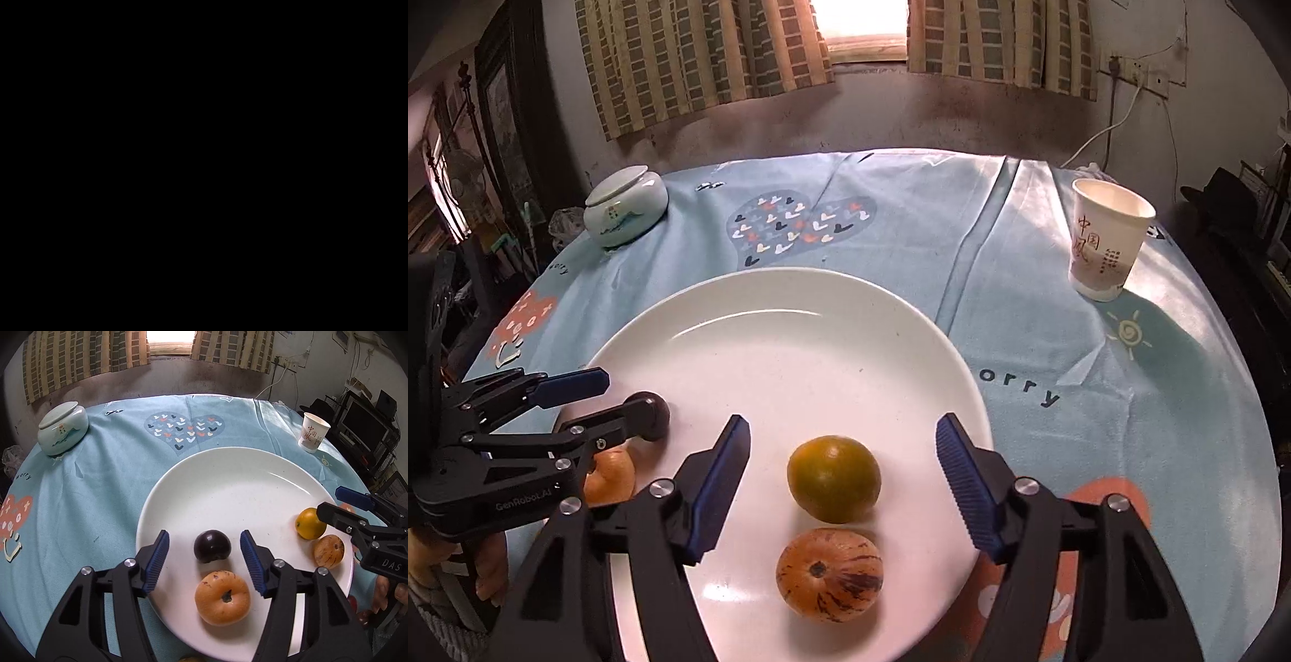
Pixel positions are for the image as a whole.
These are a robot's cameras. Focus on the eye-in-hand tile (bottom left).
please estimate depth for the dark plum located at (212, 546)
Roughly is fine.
12 cm.
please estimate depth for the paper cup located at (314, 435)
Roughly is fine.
27 cm.
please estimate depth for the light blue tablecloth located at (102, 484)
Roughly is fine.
19 cm.
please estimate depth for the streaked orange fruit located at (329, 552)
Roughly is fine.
12 cm.
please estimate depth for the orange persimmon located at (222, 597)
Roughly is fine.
9 cm.
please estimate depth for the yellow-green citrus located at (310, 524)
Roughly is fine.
15 cm.
